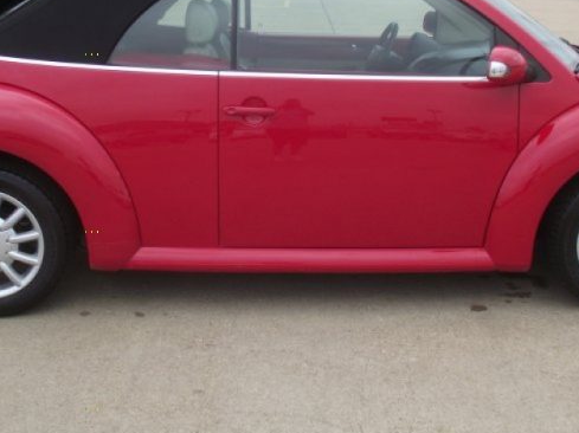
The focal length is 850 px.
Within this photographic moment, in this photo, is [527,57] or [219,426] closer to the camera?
[219,426]

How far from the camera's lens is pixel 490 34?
3599 millimetres

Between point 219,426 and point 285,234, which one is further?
point 285,234

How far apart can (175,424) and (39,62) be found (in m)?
1.66

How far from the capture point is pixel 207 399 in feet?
10.2

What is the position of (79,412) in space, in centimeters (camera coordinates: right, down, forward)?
(-73, 68, 304)

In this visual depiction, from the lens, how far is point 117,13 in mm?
3615

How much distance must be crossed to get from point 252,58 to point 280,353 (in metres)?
1.23

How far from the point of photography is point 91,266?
148 inches

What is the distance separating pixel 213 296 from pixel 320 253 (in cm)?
63

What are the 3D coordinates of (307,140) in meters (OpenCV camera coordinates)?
(0.07, -0.32, 3.53)

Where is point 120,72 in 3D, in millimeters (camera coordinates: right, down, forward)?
(-712, -606, 3585)

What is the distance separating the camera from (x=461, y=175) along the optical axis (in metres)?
3.58

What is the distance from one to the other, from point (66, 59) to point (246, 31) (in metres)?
0.77

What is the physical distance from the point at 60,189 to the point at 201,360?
982mm

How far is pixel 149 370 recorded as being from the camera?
3.33 meters

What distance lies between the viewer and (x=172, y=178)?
360 centimetres

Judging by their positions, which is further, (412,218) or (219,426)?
(412,218)

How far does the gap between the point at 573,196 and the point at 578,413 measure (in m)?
1.02

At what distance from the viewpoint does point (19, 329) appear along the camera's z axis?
3.69 meters

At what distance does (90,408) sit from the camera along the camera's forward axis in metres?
3.07
